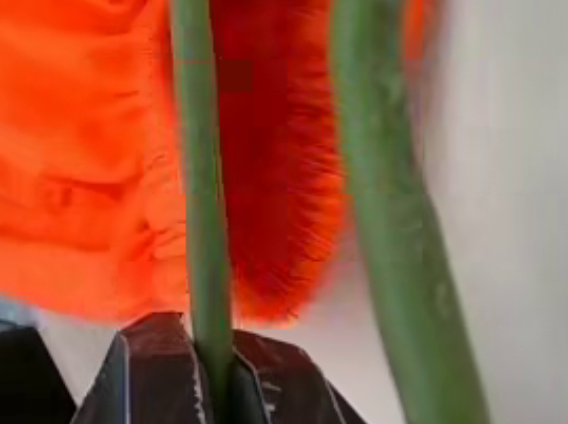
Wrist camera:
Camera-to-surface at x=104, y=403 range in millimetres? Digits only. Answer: 69
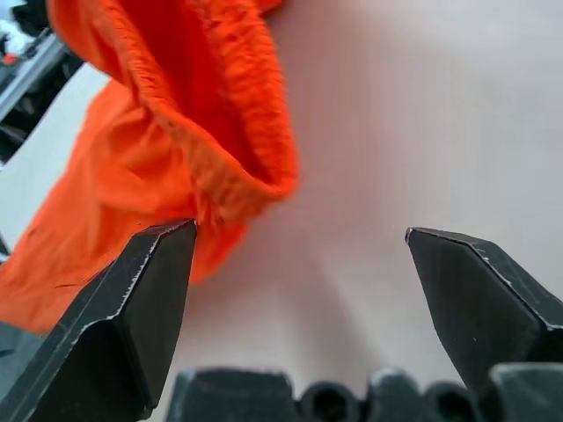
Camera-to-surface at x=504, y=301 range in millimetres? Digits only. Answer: 64
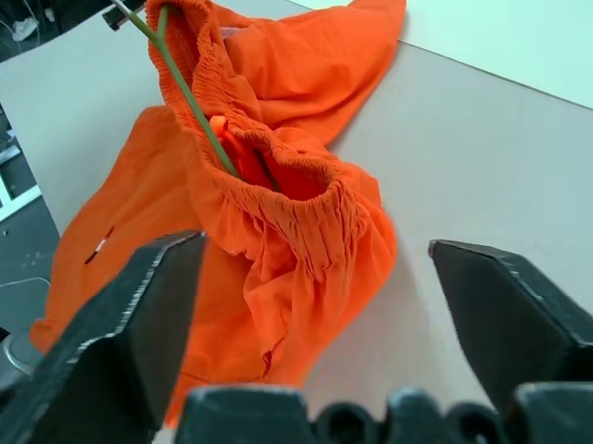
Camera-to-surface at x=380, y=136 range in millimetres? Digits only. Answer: 307
